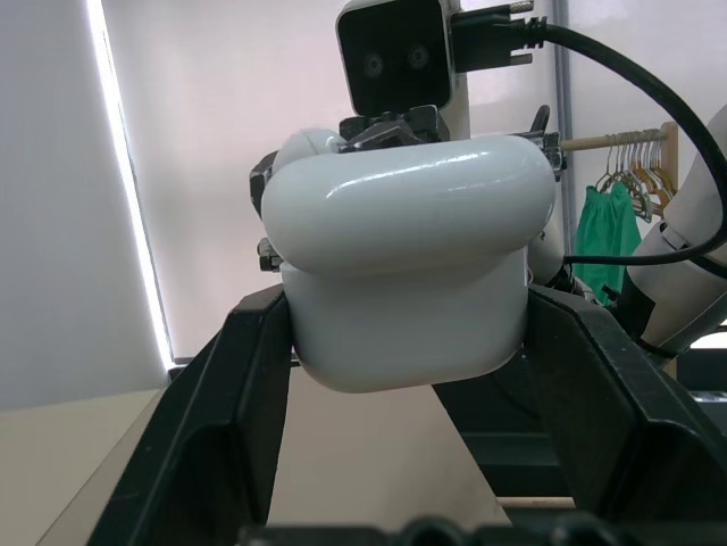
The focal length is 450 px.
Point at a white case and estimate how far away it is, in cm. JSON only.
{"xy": [409, 262], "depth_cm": 8.0}
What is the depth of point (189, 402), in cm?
6.3
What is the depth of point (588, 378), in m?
0.07
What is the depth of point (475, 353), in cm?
9.3
